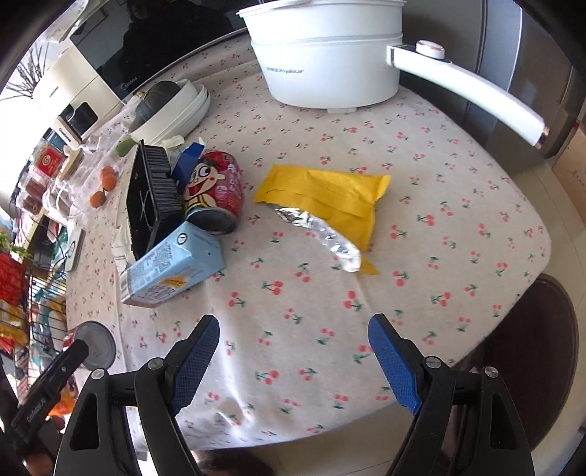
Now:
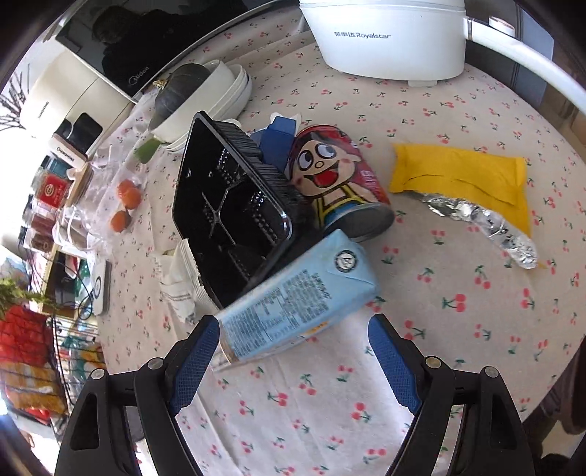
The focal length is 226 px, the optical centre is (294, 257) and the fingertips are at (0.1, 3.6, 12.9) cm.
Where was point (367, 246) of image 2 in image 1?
[223, 238]
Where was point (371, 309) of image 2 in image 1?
[214, 279]
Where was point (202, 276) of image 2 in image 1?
[133, 245]
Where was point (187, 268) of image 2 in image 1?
[125, 238]
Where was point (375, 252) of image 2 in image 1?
[229, 242]
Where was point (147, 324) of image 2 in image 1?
[100, 280]
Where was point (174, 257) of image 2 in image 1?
[119, 230]
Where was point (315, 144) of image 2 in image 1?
[201, 166]
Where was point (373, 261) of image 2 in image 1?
[225, 248]
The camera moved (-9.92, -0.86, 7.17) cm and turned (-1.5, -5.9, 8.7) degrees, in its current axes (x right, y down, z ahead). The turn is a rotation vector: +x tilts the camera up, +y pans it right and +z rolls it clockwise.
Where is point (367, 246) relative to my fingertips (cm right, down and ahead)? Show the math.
Match in image 1: (223, 238)
Lens distortion: small
Without the rotation = (223, 238) rotated by (1.5, 5.9, -8.7) degrees = (245, 242)
Parallax in x = 245 - 367 = -122 px
Pixels from centre = 245 - 294 = -49 px
Depth = (focal length * move right - pixels from centre * move ahead) / parallax = (226 * (-9.92) - (-49) * 7.17) / (-122) = (-2241.92 - (-351.33)) / (-122) = -1890.59 / (-122) = 15.5 cm
Right of the camera: about 5.2 cm
Down from the camera: about -0.8 cm
Offset = (right, down, depth) - fingertips = (5.2, -0.8, 15.5) - (0.1, 3.6, 12.9) = (5.1, -4.4, 2.6) cm
If I closed now, would that point be between the fingertips? no
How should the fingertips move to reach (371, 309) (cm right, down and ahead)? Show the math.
Match in image 1: (214, 279)
Lens distortion: too large to triangulate
Depth: about 13.7 cm
Right of the camera: about 4.9 cm
Down from the camera: about 3.3 cm
Offset = (right, down, depth) - fingertips = (4.9, 3.3, 13.7) - (0.1, 3.6, 12.9) = (4.8, -0.3, 0.8) cm
If I closed now, would that point be between the fingertips? maybe
